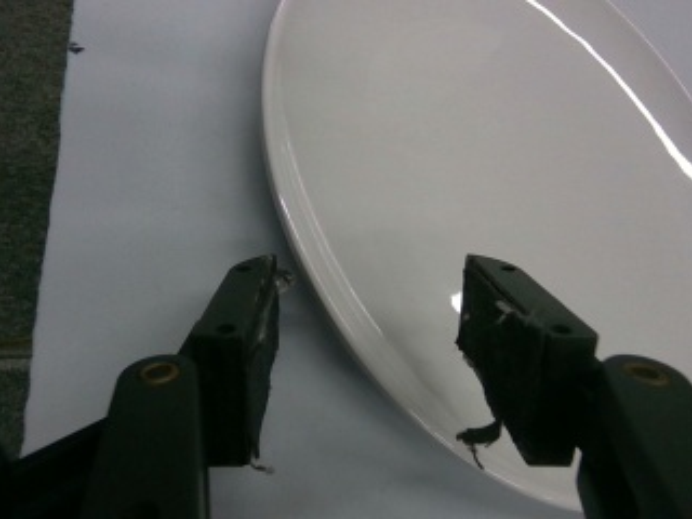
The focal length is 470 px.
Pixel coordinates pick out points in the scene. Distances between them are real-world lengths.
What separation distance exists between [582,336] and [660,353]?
12.0 centimetres

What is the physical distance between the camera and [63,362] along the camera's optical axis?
9.2cm

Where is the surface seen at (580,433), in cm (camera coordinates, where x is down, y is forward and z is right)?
(2.5, 6.9, 3.4)

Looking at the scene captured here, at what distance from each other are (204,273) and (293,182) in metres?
0.03

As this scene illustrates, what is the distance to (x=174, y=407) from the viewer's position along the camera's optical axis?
5.6 centimetres

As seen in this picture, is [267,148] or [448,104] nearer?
[267,148]

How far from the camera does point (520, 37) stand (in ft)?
0.62

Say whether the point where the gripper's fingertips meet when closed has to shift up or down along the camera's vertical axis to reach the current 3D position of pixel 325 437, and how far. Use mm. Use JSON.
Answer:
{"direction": "down", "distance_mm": 35}

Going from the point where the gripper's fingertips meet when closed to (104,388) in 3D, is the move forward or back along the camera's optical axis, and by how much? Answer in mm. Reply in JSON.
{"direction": "back", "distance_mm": 19}

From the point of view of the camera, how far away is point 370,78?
15.0 centimetres

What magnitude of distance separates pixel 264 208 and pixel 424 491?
3.21 inches

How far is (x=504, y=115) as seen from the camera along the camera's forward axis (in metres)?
0.17

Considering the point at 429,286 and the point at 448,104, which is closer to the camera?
the point at 429,286

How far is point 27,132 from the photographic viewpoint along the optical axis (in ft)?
2.04

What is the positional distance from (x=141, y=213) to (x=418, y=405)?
0.08m

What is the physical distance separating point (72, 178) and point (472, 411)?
113mm

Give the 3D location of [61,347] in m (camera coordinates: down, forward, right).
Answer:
(0.018, 0.093, -0.058)

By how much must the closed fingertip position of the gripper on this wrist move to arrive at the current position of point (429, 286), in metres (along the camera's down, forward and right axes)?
(0.001, 0.021, 0.017)

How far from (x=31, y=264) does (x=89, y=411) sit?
59.7 cm

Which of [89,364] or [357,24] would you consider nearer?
[89,364]

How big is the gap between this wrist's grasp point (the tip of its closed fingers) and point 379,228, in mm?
26

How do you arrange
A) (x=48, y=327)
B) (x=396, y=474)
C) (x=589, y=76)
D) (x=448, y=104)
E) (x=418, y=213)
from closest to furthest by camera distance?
1. (x=48, y=327)
2. (x=396, y=474)
3. (x=418, y=213)
4. (x=448, y=104)
5. (x=589, y=76)

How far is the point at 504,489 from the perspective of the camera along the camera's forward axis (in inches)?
4.92

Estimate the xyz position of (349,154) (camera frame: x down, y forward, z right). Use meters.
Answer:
(-0.031, 0.138, 0.001)

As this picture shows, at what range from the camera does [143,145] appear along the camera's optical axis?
11.3cm

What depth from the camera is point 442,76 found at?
164 millimetres

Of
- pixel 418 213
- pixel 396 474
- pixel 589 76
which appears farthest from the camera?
pixel 589 76
